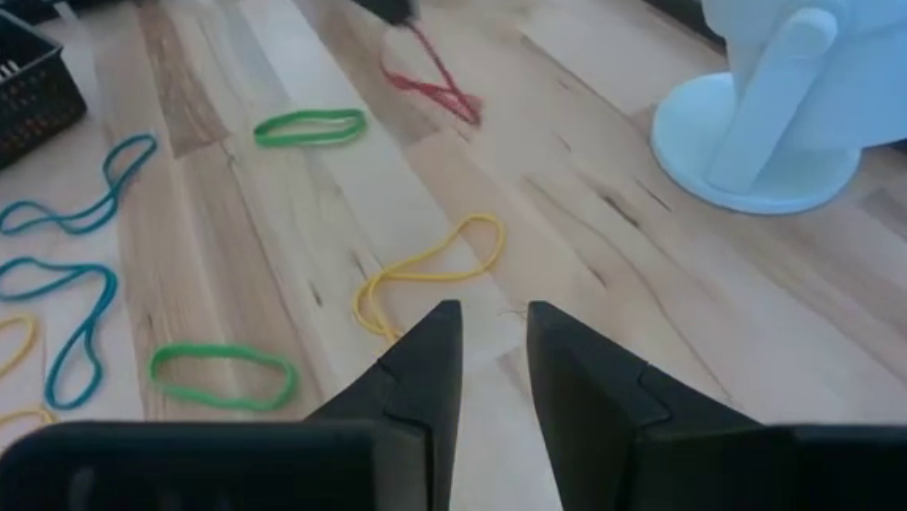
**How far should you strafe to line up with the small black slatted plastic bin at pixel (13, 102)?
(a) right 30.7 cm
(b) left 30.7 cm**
(b) left 30.7 cm

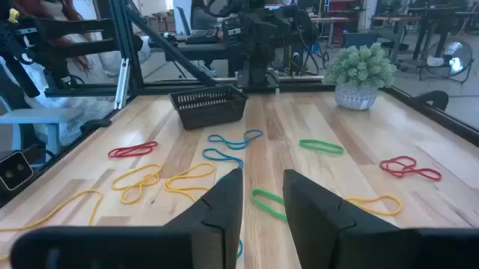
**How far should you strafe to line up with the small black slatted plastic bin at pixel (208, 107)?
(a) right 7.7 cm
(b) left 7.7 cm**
(b) left 7.7 cm

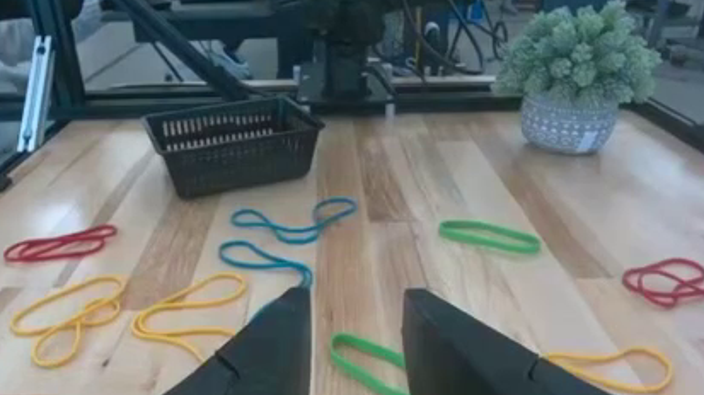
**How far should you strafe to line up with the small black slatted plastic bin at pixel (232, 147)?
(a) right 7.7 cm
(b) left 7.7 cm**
(b) left 7.7 cm

